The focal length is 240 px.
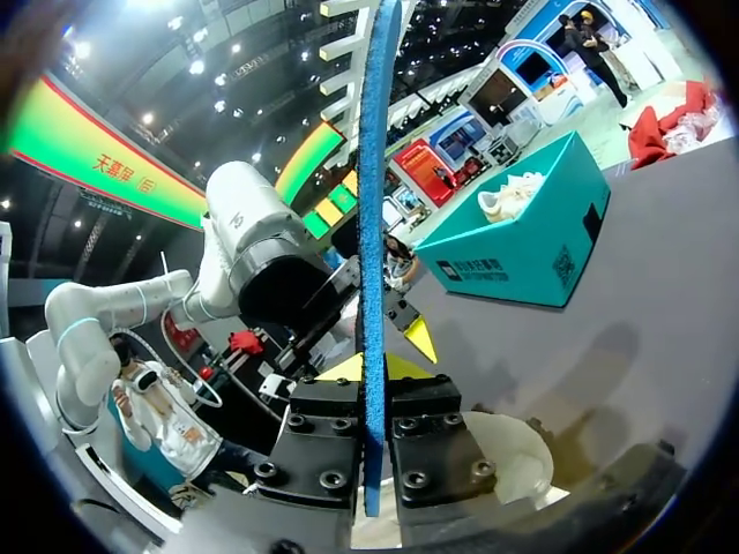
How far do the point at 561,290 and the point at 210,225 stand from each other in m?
0.49

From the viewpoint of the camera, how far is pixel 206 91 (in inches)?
135.34

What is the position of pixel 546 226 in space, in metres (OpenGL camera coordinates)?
(0.208, 0.047, -0.240)

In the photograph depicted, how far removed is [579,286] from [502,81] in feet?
23.75

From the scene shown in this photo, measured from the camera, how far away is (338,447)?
0.185 feet

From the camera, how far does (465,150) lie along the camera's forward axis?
6947 mm

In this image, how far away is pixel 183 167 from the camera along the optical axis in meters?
4.53

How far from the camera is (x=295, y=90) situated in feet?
17.20

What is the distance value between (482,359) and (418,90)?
384.38 inches

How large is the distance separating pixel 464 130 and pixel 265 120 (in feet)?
20.25

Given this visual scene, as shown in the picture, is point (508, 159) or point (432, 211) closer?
point (508, 159)

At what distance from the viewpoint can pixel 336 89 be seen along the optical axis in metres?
5.92

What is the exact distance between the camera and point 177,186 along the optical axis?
438.1 cm

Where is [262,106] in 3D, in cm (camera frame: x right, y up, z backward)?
(-298.2, 423.0, -500.9)

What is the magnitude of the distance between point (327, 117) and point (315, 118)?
16.93 inches

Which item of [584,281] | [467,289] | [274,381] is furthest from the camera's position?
[274,381]

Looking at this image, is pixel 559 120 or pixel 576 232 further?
pixel 559 120

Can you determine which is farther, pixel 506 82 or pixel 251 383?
pixel 506 82

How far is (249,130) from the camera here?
17.685ft

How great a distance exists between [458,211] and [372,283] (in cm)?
61.0

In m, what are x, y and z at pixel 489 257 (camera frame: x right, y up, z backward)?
(0.168, 0.011, -0.332)

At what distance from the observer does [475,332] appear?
14.66 inches

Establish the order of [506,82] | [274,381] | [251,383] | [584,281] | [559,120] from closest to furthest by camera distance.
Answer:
1. [584,281]
2. [251,383]
3. [274,381]
4. [559,120]
5. [506,82]
